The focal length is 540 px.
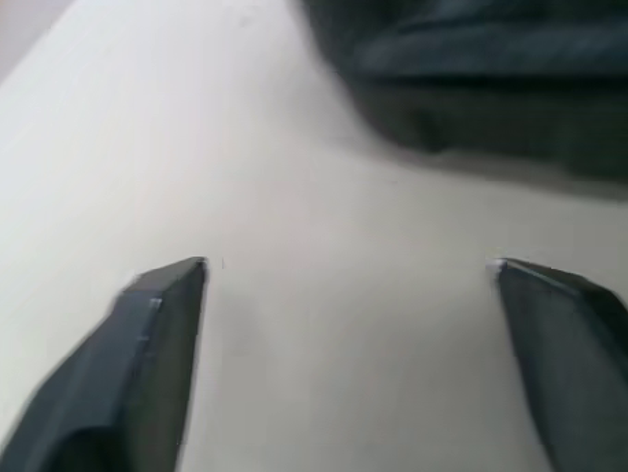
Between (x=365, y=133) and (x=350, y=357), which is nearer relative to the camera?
(x=350, y=357)

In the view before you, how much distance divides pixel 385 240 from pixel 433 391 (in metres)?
0.033

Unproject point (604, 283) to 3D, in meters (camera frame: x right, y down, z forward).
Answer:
(0.048, 0.008, 0.089)

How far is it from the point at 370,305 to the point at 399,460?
1.14 inches

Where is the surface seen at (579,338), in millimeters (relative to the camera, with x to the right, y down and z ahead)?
(36, 14, 74)

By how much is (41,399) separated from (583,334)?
6.9cm

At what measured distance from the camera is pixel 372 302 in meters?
0.104

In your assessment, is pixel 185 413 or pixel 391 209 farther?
pixel 391 209

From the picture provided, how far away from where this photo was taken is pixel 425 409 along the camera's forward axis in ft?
0.293

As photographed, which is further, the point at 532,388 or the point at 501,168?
the point at 501,168

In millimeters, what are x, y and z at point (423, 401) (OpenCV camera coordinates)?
(18, 28, 90)

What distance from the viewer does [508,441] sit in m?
0.082

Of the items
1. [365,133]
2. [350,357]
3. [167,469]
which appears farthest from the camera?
[365,133]

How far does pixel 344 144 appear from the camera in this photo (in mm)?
130

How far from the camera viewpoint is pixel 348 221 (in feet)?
0.387

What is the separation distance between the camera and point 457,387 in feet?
0.294

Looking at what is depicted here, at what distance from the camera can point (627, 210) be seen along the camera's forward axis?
95 mm

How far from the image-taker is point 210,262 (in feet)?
0.399

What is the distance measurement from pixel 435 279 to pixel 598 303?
0.033m

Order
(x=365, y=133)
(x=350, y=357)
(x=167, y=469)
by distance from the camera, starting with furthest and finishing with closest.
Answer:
1. (x=365, y=133)
2. (x=350, y=357)
3. (x=167, y=469)

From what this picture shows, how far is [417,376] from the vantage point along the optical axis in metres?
0.093
